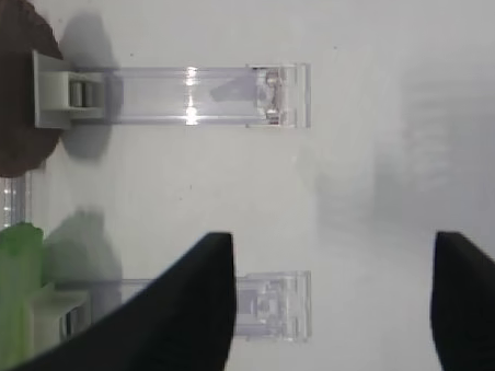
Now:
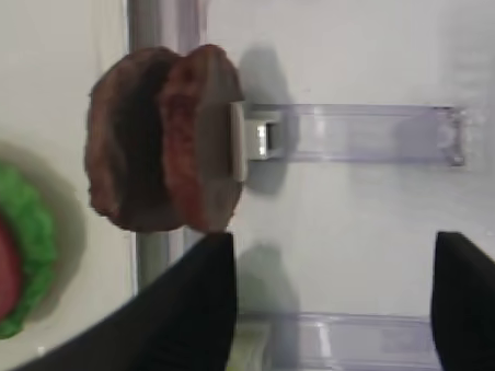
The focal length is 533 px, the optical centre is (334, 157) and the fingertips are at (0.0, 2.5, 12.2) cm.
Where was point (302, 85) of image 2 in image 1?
[126, 50]
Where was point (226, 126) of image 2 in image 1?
[28, 75]
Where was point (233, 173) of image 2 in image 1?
[34, 122]
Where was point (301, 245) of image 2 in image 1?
[124, 210]
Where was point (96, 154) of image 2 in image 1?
out of view
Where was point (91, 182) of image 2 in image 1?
out of view
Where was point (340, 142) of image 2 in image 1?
[162, 104]
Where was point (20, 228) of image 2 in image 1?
out of view
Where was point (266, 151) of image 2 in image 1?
[74, 104]
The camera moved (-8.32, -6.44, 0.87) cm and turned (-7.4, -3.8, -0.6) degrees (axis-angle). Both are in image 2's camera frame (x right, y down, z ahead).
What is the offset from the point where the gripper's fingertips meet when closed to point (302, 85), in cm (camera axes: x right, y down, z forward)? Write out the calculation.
In image 1: (126, 50)
Lens distortion: small
With the camera's turn undone = (126, 50) rotated by (7.4, 3.8, 0.6) degrees = (161, -23)
Disparity in x = 161 - 302 = -141 px
Pixels from centre = 161 - 334 = -173 px
Depth = (focal length * move right - pixels from centre * move ahead) / disparity = (533 * (-8.32) - (-173) * 0.87) / (-141) = (-4434.56 - (-150.51)) / (-141) = -4284.05 / (-141) = 30.4 cm
Right of the camera = (x - centre x) * depth / focal length = (302 - 334) * 30.4 / 533 = -1.8 cm
Down from the camera = (y - centre y) * depth / focal length = (85 - 157) * 30.4 / 533 = -4.1 cm
Offset = (right, down, depth) - fingertips = (-1.8, -4.1, 30.4) - (0.0, 2.5, 12.2) = (-1.8, -6.6, 18.2) cm
Would closing now pinch that exact spot? no
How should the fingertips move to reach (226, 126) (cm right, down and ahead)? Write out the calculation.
In image 1: (28, 75)
Lens distortion: small
With the camera's turn undone = (28, 75) rotated by (7.4, 3.8, 0.6) degrees = (67, 4)
Disparity in x = 67 - 226 = -159 px
Pixels from centre = 67 - 334 = -267 px
Depth = (focal length * move right - pixels from centre * move ahead) / disparity = (533 * (-8.32) - (-267) * 0.87) / (-159) = (-4434.56 - (-232.29)) / (-159) = -4202.27 / (-159) = 26.4 cm
Right of the camera = (x - centre x) * depth / focal length = (226 - 334) * 26.4 / 533 = -5.3 cm
Down from the camera = (y - centre y) * depth / focal length = (126 - 157) * 26.4 / 533 = -1.5 cm
Offset = (right, down, depth) - fingertips = (-5.3, -1.5, 26.4) - (0.0, 2.5, 12.2) = (-5.3, -4.0, 14.2) cm
Would closing now pinch that exact spot? no
